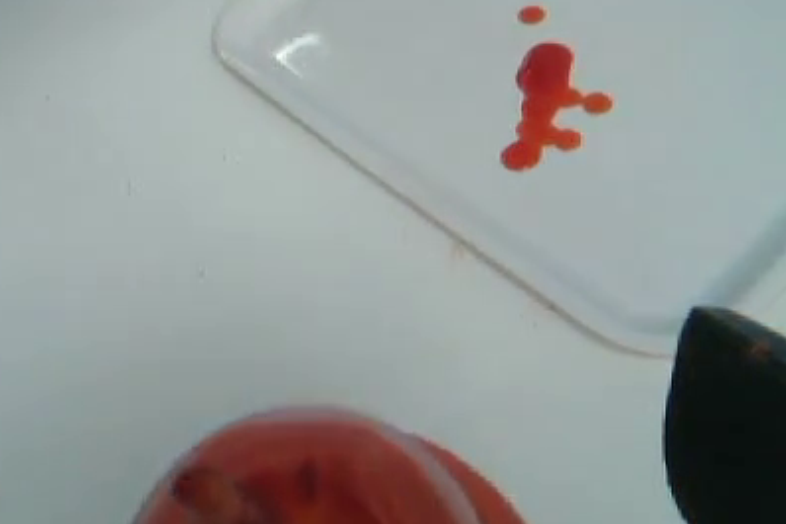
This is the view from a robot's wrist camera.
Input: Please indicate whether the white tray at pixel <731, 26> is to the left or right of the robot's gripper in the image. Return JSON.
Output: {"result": "right"}
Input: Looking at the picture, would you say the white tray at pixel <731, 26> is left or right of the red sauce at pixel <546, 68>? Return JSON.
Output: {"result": "right"}
